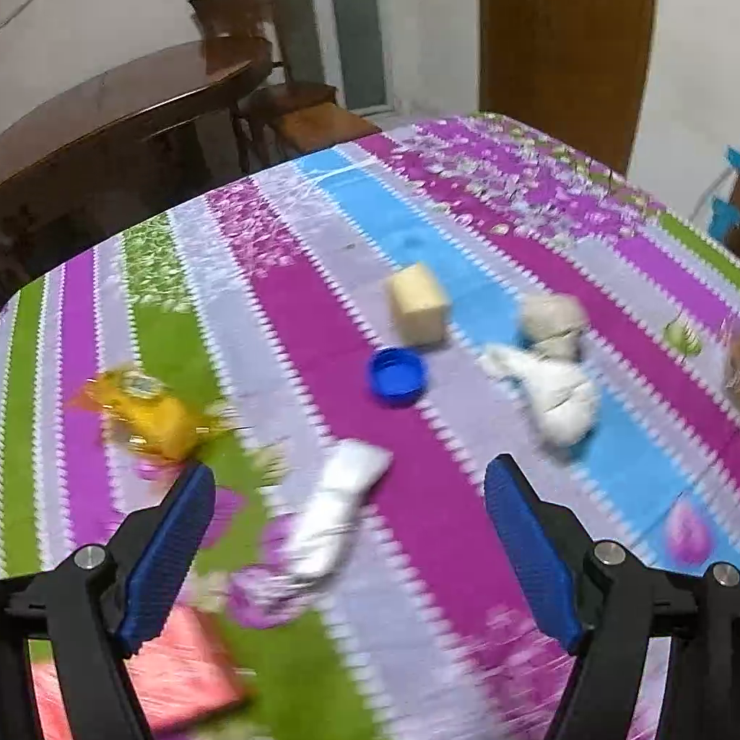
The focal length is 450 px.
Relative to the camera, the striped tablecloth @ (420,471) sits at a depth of 24.7 cm.
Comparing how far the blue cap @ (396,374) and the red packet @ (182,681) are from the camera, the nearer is the red packet.
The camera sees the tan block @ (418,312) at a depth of 28.3 cm.
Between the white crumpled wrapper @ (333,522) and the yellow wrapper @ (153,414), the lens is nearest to the white crumpled wrapper.
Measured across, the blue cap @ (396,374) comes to 3.8 cm.
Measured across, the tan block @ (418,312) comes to 4.0 cm.
